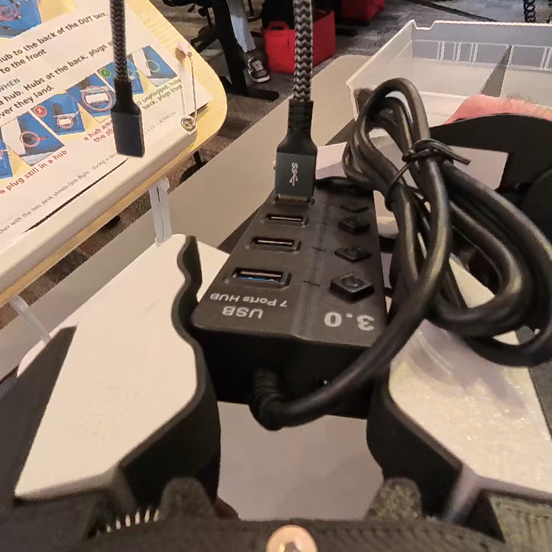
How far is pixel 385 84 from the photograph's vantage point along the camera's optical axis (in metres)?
0.139

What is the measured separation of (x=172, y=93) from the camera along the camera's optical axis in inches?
13.04

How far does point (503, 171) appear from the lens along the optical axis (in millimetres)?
156

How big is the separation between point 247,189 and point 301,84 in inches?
16.63

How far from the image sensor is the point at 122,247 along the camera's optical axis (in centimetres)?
51.8

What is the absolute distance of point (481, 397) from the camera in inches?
2.81

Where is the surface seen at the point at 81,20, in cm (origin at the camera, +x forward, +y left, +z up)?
(31.3, 14.6, 19.3)

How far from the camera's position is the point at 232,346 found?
0.298ft

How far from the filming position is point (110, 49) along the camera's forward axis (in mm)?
317

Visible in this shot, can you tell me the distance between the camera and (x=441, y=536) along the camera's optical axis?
50 millimetres

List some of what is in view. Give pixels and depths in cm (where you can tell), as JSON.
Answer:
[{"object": "braided cable", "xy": [302, 6]}, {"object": "black hub", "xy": [297, 273], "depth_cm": 10.8}]

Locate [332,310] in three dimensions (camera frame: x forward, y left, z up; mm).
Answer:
(94, -13, -8)
